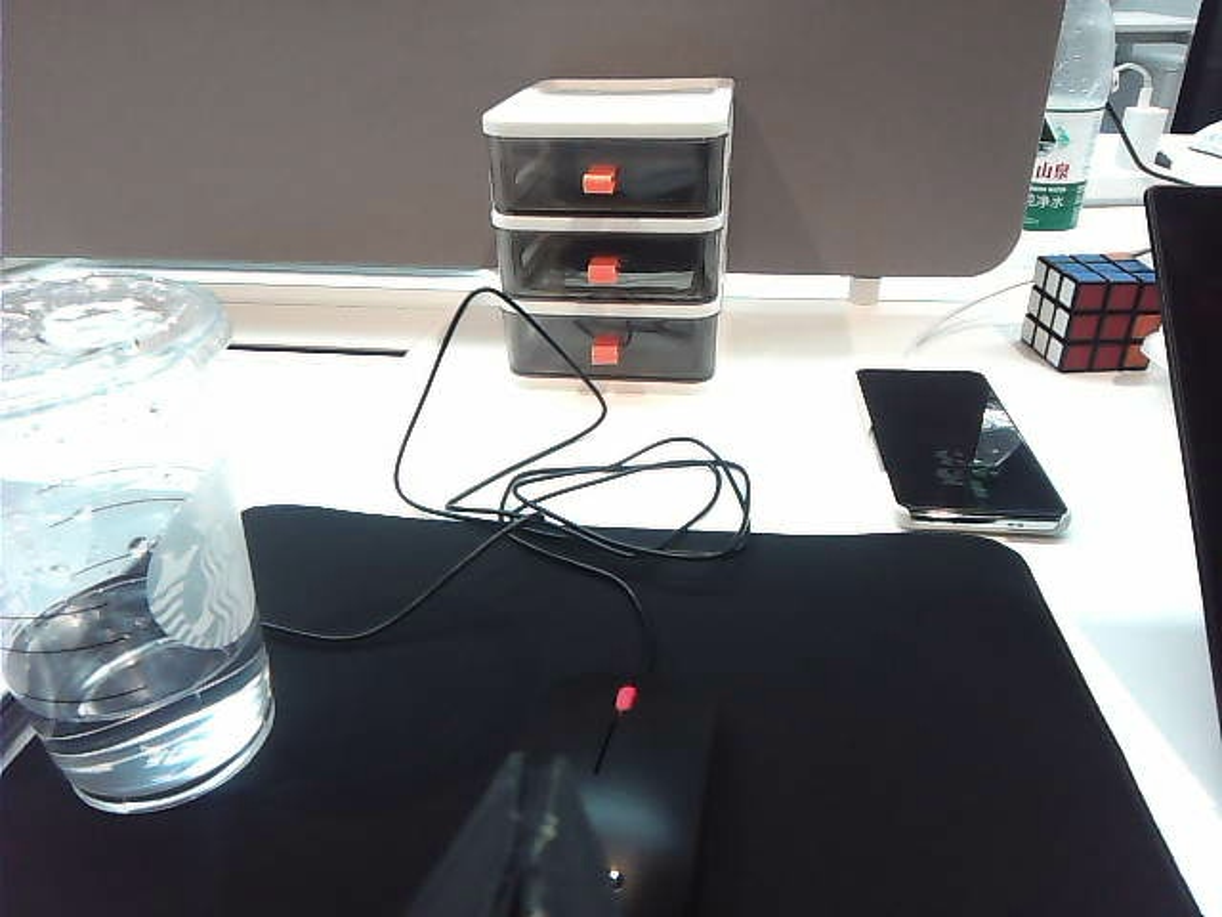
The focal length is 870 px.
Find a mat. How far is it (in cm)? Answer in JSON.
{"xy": [841, 709], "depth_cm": 29.8}
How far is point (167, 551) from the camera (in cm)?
23.3
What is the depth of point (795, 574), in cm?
36.3
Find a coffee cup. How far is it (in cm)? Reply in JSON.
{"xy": [121, 554], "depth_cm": 22.4}
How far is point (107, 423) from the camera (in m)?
0.207
